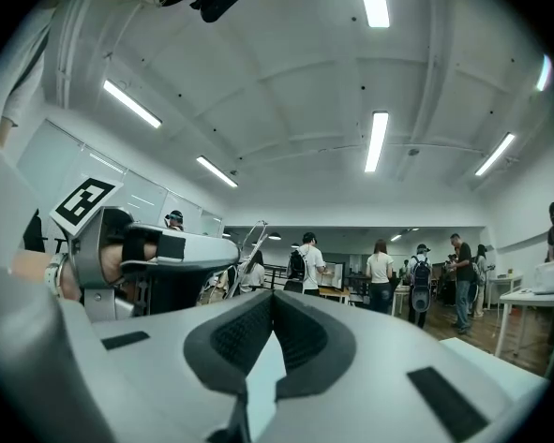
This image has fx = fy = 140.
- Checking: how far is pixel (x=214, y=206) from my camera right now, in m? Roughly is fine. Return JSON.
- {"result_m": 4.57}
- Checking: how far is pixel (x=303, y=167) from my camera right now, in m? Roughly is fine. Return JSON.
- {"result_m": 3.76}
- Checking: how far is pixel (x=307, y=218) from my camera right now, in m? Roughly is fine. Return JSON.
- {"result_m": 3.66}
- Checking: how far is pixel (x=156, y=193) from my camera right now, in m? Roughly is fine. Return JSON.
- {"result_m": 2.88}
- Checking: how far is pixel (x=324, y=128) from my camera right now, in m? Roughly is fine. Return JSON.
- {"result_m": 2.62}
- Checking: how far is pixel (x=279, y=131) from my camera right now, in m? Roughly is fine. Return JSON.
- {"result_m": 2.89}
